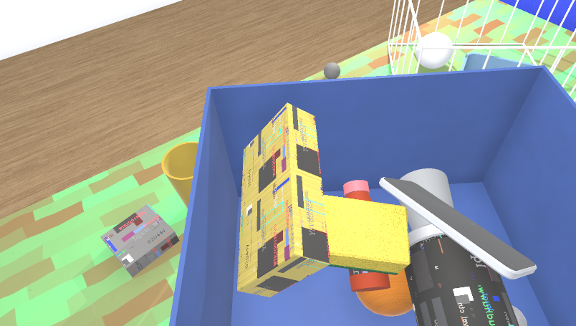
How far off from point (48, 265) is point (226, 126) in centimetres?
33.6

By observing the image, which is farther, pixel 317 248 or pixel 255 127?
pixel 255 127

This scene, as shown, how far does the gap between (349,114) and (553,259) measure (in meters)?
0.30

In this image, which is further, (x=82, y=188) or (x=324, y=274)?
(x=82, y=188)

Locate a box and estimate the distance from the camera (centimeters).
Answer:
(140, 239), 54.7 centimeters

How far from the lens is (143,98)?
2.32 m

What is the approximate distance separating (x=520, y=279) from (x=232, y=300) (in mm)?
381

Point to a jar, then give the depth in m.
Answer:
[455,289], 0.350 m

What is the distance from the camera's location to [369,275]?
0.40 metres

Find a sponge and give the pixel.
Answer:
[367, 235]

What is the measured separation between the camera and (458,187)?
1.993 feet

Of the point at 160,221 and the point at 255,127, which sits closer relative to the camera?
the point at 255,127

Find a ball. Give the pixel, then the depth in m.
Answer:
[434,55], 0.768 m

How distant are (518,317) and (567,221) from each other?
12.2cm

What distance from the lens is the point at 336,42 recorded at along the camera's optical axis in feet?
8.58

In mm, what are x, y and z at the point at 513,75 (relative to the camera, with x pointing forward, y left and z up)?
(455, -269, 104)

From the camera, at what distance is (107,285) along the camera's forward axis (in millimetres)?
534

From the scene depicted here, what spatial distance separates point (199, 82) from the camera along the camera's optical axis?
239.7 cm

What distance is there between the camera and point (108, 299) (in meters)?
0.52

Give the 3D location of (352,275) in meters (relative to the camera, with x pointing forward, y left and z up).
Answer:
(0.414, -0.069, -0.121)

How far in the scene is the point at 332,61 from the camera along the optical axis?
247.4 cm
